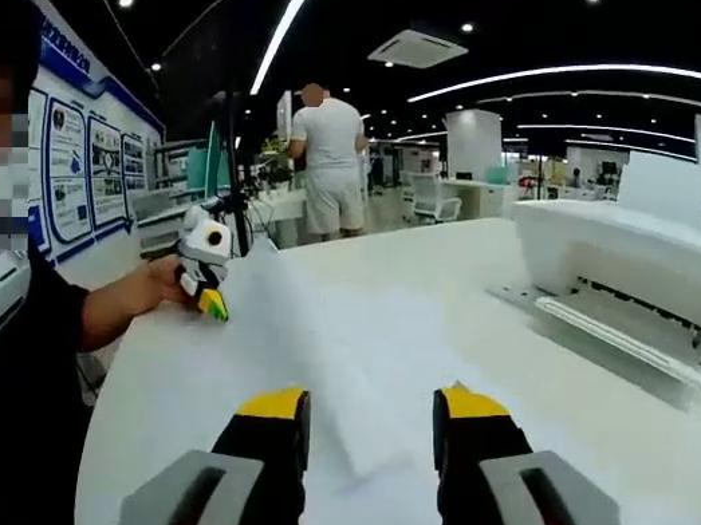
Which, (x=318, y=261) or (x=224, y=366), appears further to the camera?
(x=318, y=261)

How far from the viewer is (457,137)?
5.066 meters

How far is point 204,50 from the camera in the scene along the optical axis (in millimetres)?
646

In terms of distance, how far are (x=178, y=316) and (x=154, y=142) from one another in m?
5.280

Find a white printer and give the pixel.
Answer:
(641, 273)

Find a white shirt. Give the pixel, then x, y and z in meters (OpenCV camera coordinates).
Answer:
[334, 158], at (-0.113, -0.683, 1.770)

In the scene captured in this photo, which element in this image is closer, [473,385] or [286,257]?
[473,385]

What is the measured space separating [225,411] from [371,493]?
14.9cm

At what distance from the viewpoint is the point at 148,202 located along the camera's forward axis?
1771 mm

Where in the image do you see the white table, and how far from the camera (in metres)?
(440, 300), 0.401 metres

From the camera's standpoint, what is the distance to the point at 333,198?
1.859 meters

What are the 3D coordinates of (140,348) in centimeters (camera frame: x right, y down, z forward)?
(-29.9, 11.9, 30.2)

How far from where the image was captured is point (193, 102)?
2.520 feet

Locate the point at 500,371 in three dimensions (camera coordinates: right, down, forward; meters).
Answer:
(0.148, 0.110, 0.237)

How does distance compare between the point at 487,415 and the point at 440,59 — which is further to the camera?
the point at 440,59

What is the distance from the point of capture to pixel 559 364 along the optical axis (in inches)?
8.83

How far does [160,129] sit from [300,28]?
3.593 meters

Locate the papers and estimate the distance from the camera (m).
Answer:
[312,342], 0.323 m

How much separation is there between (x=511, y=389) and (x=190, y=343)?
37.7 cm

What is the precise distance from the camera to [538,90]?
11.633 feet

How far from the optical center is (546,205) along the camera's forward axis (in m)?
0.321
